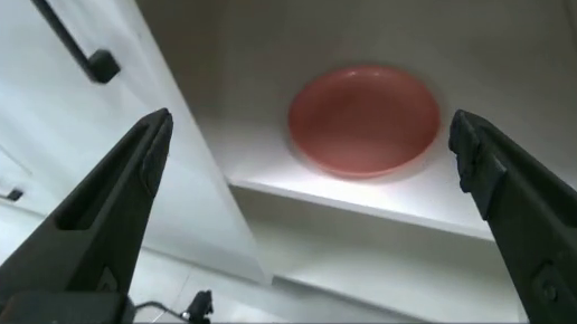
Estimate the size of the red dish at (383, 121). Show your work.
Physical size ~ 16.7 cm
Opposite edges: (289, 121), (440, 121)
Apparent size = 440 - 289 = 151 px
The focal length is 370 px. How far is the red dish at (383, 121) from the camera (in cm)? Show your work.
Depth = focal length * physical size / apparent size = 370 * 16.7 / 151 = 40.9 cm
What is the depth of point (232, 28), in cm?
59.5
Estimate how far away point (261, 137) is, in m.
0.454
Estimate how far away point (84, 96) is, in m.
0.319
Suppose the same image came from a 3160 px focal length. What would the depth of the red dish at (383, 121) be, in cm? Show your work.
Depth = focal length * physical size / apparent size = 3160 * 16.7 / 151 = 349.5 cm
